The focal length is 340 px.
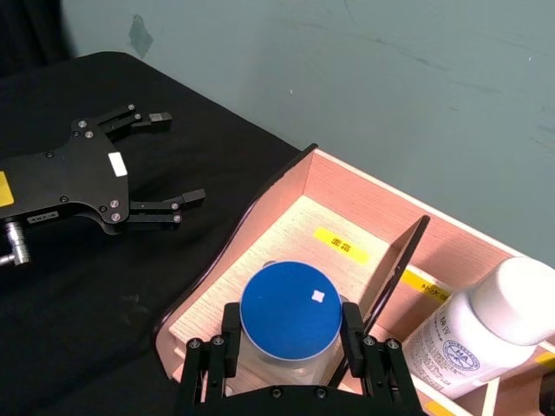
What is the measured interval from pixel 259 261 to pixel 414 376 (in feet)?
0.434

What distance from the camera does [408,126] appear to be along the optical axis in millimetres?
403

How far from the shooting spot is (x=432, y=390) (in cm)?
19.9

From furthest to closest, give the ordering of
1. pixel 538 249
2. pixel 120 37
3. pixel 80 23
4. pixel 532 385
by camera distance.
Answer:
pixel 80 23, pixel 120 37, pixel 538 249, pixel 532 385

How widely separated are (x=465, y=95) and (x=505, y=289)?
26.5 cm

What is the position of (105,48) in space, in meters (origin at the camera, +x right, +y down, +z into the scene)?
(-0.356, -0.334, 0.709)

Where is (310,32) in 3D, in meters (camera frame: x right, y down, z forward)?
(0.044, -0.215, 0.414)

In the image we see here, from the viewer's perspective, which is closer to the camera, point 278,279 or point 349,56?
point 278,279

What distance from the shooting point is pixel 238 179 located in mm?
458

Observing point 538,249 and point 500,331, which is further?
point 538,249

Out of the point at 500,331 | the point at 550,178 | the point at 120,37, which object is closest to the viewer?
the point at 500,331

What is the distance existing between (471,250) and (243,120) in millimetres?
401

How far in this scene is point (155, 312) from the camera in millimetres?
318

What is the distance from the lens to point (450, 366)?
0.606 ft

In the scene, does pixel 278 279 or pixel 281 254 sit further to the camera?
pixel 281 254

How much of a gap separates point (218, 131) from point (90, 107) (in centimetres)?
20.4

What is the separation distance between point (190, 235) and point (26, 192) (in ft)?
0.595

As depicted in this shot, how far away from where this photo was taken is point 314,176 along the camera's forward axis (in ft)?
1.013

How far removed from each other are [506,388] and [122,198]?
300 millimetres

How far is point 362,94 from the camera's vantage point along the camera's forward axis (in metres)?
0.418

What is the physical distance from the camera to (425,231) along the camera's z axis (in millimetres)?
272

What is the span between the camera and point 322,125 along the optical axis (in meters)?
0.481

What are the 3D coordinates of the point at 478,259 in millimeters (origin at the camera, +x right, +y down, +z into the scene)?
(154, 39, 258)
